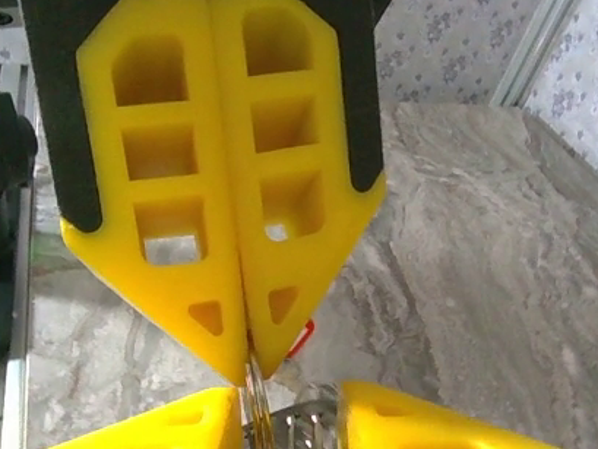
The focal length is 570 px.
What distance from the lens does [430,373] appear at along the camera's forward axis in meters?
0.476

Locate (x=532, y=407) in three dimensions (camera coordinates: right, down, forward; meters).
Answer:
(0.190, 0.148, 0.474)

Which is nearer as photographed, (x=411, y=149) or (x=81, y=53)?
(x=81, y=53)

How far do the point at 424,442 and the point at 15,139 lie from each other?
1.245ft

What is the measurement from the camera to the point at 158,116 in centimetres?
8.3

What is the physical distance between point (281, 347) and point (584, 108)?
2.870ft

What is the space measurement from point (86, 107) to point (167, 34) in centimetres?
1.6

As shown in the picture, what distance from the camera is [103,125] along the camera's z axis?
8.1 cm

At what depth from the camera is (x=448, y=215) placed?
642 mm

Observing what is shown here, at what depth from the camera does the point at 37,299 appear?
1.443 ft

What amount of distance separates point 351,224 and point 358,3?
3.5 cm

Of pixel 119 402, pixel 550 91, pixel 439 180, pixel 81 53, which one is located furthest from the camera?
pixel 550 91

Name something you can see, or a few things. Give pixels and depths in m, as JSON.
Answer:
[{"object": "keys", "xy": [255, 405], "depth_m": 0.097}]

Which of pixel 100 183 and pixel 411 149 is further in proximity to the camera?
pixel 411 149

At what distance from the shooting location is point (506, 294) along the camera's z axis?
0.569 metres

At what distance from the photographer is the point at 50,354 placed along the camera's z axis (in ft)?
1.340

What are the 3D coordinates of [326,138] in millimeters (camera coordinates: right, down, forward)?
(4, -14, 90)

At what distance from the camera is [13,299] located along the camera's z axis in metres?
0.430
